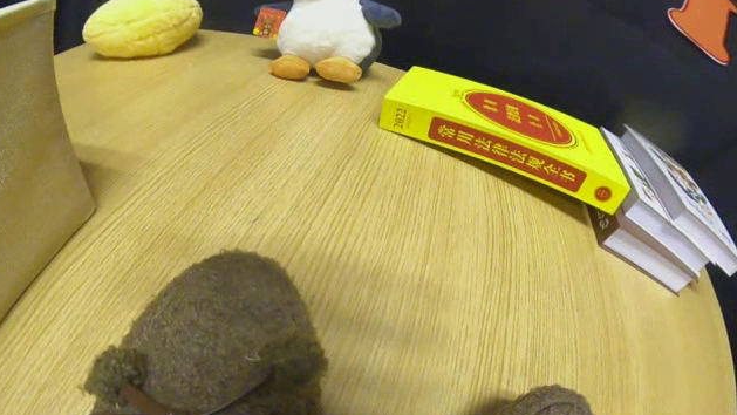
Question: What's the depth to the round wooden table seen at 428,260?
(A) 0.122 metres
(B) 0.251 metres
Answer: B

Question: Relative to the camera, is point 65,107 farther off than the toy penguin seen at 327,15?
(A) Yes
(B) No
Answer: B

Question: Please report the distance between the lens and the yellow book seen at 504,137.
(A) 0.179 metres
(B) 0.343 metres
Answer: B

Question: Which is farther from the spot the photo was taken from, point 509,89 or point 326,69?
(A) point 509,89
(B) point 326,69
Answer: A

Question: Quick one: depth of the yellow cushion seen at 141,22?
(A) 0.225 metres
(B) 0.661 metres
(C) 0.131 metres
(D) 0.385 metres
Answer: D

